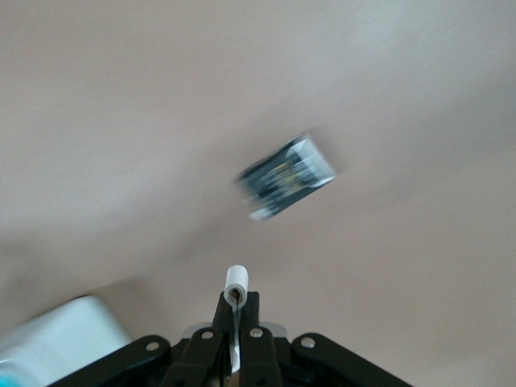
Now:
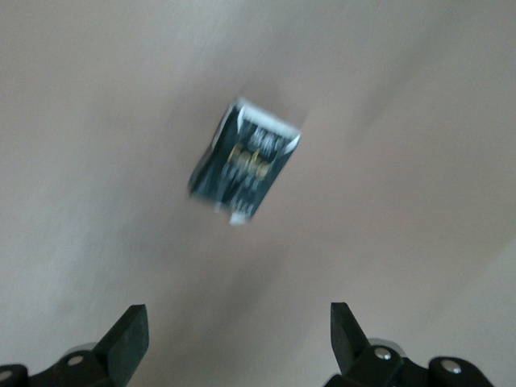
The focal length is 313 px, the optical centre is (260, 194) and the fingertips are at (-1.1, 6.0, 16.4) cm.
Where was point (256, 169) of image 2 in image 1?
[290, 186]
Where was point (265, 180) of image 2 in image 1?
[291, 197]
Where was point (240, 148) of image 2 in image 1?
[284, 168]
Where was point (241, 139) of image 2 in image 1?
[288, 162]
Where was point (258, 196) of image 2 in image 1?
[282, 205]
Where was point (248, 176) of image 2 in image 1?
[281, 189]
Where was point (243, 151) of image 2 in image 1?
[285, 170]
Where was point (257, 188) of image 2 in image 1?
[284, 199]
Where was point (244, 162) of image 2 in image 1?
[282, 178]
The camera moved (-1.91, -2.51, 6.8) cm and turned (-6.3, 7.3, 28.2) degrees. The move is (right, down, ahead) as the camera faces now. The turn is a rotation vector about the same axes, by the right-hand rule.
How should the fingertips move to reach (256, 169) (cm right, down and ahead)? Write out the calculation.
In image 1: (290, 186)
Lens distortion: small
Corrected for the turn = (290, 186) rotated by (6.3, -7.3, -28.2) degrees = (236, 149)
Shift in x = 236 - 256 = -20 px
Pixels from centre = 236 - 260 = -24 px
Depth = (focal length × move right - pixels from centre × move ahead) / shift = (313 × (-1.91) - (-24) × 6.8) / (-20) = (-597.83 - (-163.2)) / (-20) = -434.63 / (-20) = 21.7 cm
Right of the camera = (x - centre x) × depth / focal length = (256 - 260) × 21.7 / 313 = -0.3 cm
Down from the camera = (y - centre y) × depth / focal length = (169 - 194) × 21.7 / 313 = -1.7 cm
From the fingertips = (right, down, depth) - fingertips = (-0.3, -1.7, 21.7) - (-1.1, 6.0, 16.4) = (0.8, -7.7, 5.3) cm
Between the fingers? no
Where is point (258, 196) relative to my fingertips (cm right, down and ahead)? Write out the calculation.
In image 1: (282, 205)
Lens distortion: small
Corrected for the turn = (282, 205) rotated by (6.3, -7.3, -28.2) degrees = (238, 170)
Shift in y = 170 - 196 = -26 px
Pixels from centre = 170 - 194 = -24 px
Depth = (focal length × move down - pixels from centre × move ahead) / shift = (313 × (-2.51) - (-24) × 6.8) / (-26) = (-785.63 - (-163.2)) / (-26) = -622.43 / (-26) = 23.9 cm
Right of the camera = (x - centre x) × depth / focal length = (258 - 260) × 23.9 / 313 = -0.2 cm
Down from the camera = (y - centre y) × depth / focal length = (196 - 194) × 23.9 / 313 = 0.2 cm
From the fingertips = (right, down, depth) - fingertips = (-0.2, 0.2, 23.9) - (-1.1, 6.0, 16.4) = (0.9, -5.8, 7.5) cm
Between the fingers? no
